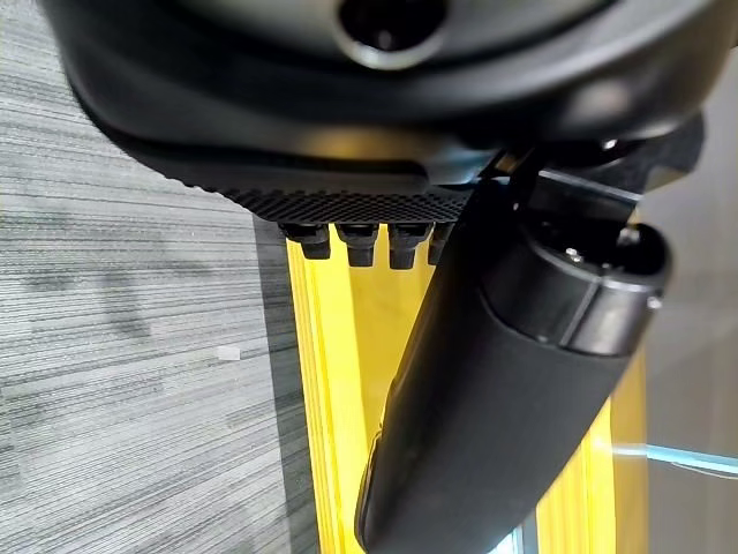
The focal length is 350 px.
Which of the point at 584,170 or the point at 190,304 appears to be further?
the point at 190,304

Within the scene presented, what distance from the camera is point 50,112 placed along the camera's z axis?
1.630 ft

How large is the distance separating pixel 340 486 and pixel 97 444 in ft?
1.234

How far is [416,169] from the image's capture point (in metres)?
0.065

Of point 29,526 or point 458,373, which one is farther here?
point 29,526

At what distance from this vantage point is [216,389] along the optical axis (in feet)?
2.124

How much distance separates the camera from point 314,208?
91 mm

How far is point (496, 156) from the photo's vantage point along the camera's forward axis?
0.201 feet

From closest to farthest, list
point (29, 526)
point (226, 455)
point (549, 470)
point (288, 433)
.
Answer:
1. point (549, 470)
2. point (29, 526)
3. point (226, 455)
4. point (288, 433)

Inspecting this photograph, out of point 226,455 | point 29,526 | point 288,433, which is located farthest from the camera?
point 288,433

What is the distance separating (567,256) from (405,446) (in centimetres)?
6.2

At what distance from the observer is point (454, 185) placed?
0.250ft

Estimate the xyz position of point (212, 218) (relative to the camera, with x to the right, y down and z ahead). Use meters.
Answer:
(-0.327, -0.136, 0.661)

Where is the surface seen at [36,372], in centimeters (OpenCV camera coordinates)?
(-48.0, 11.2, 47.5)

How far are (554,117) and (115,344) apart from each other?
67.0 centimetres

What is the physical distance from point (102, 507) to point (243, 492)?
22.9 centimetres

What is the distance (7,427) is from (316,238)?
596 millimetres

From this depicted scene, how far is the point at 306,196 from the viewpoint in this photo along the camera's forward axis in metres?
0.080

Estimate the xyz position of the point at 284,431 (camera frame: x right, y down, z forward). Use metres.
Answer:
(-0.217, 0.300, 0.746)

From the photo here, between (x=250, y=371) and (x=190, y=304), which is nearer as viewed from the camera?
(x=190, y=304)

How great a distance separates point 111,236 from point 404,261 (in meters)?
0.576

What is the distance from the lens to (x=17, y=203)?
468 millimetres

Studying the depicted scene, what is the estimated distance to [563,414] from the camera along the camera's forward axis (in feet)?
0.237
